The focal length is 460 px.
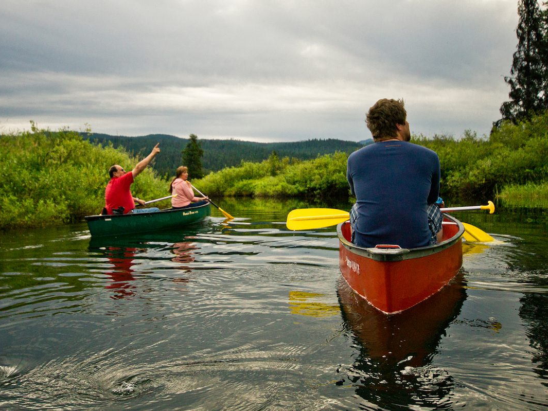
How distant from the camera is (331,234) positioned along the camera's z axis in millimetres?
10216

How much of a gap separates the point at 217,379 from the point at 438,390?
1256mm

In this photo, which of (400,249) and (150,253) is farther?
(150,253)

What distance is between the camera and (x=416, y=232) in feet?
12.9

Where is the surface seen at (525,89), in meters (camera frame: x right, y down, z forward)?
(18.14, -8.39, 33.45)

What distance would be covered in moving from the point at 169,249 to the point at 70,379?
18.3ft

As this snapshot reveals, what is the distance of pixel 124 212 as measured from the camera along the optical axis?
10174 mm

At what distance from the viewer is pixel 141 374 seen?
280 centimetres

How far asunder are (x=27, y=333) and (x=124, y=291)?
136 centimetres

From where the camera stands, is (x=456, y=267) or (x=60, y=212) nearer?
(x=456, y=267)

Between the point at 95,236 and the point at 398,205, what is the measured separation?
24.9ft

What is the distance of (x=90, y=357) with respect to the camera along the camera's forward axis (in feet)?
10.2

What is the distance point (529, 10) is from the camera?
1305 inches

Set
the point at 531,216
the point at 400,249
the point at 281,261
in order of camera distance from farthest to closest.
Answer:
1. the point at 531,216
2. the point at 281,261
3. the point at 400,249

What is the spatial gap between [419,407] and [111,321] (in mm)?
2638

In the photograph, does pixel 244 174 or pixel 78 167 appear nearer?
pixel 78 167

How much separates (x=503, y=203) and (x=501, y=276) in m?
14.3

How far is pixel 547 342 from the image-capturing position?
330 centimetres

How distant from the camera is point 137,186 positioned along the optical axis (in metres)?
17.6

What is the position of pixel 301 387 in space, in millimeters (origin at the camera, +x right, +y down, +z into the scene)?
(155, 1038, 2615)

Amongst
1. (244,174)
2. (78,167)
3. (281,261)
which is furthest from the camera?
(244,174)

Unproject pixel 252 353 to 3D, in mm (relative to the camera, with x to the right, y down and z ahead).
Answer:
(-149, 1016, 3140)

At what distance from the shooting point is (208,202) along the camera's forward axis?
13797 mm
